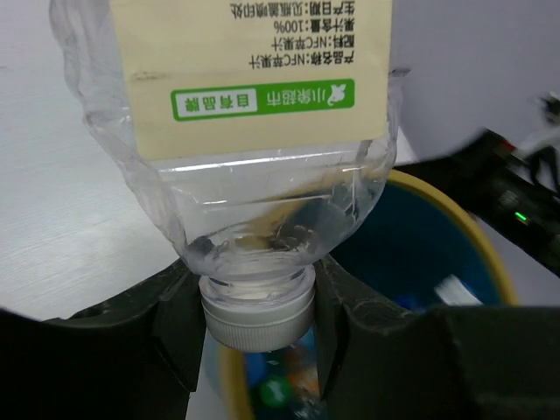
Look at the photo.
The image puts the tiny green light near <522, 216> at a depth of 322mm.
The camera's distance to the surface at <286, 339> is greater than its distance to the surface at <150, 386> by 32mm.
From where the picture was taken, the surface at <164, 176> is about 78mm away.
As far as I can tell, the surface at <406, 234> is 323mm from the camera.
